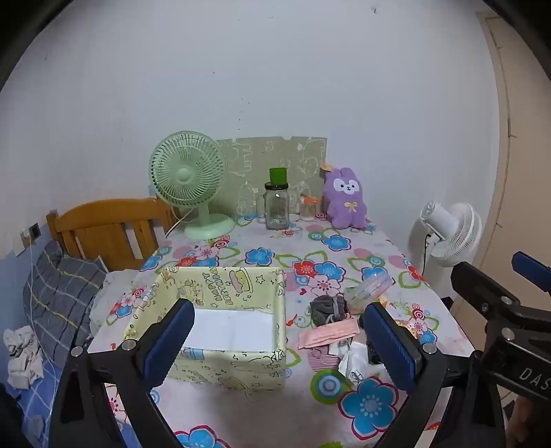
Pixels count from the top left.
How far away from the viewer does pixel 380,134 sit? ~653 millimeters
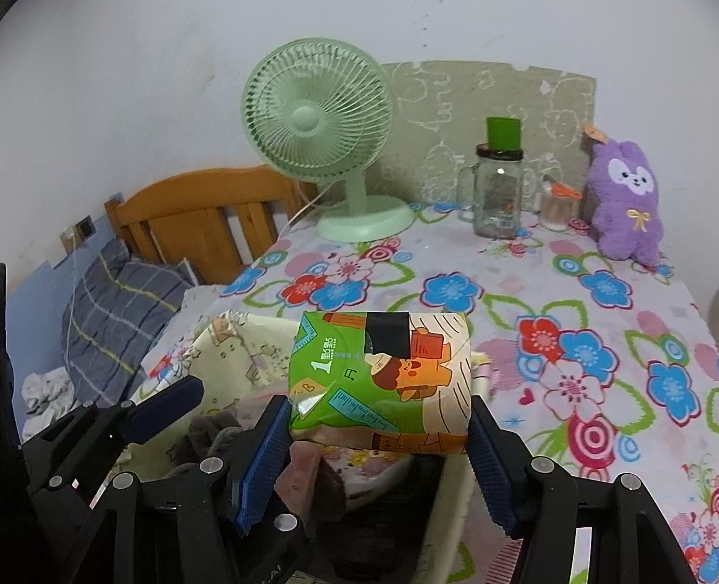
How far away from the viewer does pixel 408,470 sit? ~172 millimeters
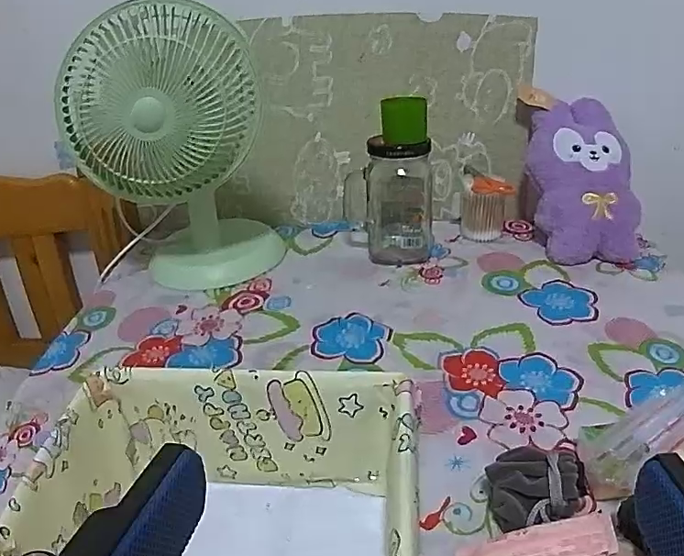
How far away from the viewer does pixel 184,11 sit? ~467 millimeters
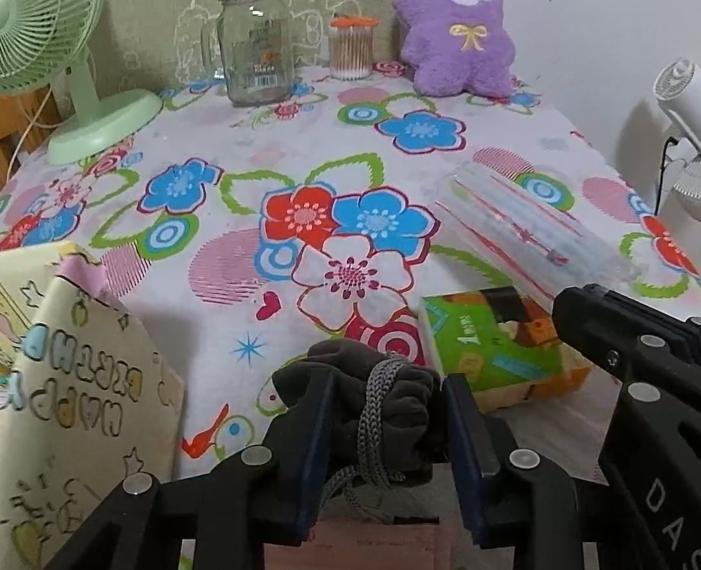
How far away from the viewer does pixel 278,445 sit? ~83 millimeters
